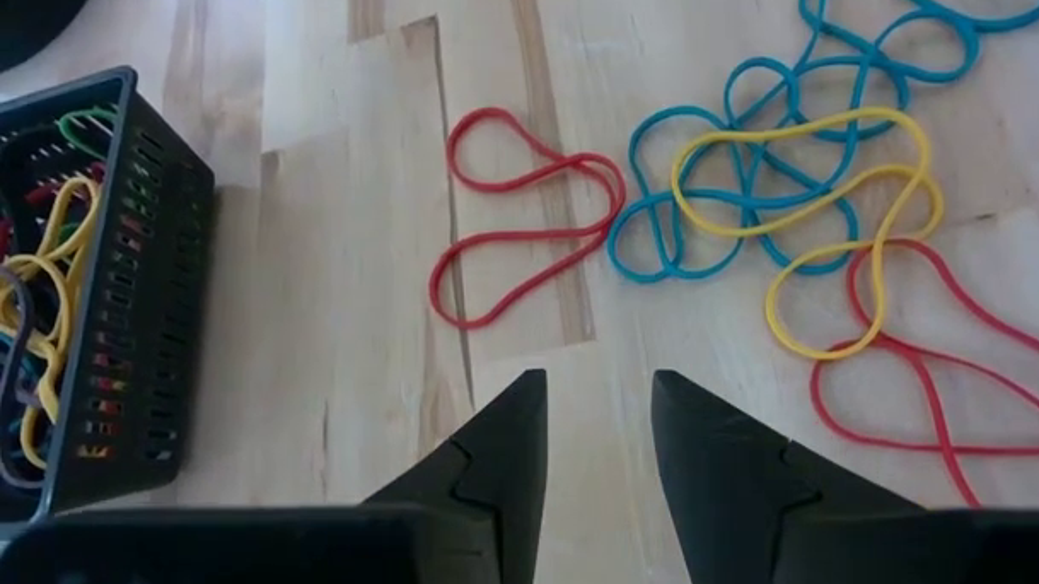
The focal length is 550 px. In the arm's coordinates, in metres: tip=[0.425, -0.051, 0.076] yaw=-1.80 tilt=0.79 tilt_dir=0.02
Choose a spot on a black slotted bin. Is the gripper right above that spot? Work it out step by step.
Black slotted bin: at (142, 291)
Spot straight below the gripper: (636, 440)
Offset right in the picture ≈ -0.163 m
Offset up in the picture ≈ 0.052 m
Picture right, in the arm's axes = (cos(yaw), sin(yaw)) = (cos(-1.80), sin(-1.80)) = (-0.227, -0.974)
Picture up, in the arm's axes = (-sin(yaw), cos(yaw)) = (0.974, -0.227)
Move = offset right × picture right + offset up × picture up = -0.163 × (-0.227, -0.974) + 0.052 × (0.974, -0.227) = (0.088, 0.147) m
New position = tip + move = (0.425, -0.051) + (0.088, 0.147) = (0.513, 0.096) m
Length of the move = √(0.088² + 0.147²) = 0.171 m
Lined up (within 0.02 m)? 0.171 ≥ 0.02, so no
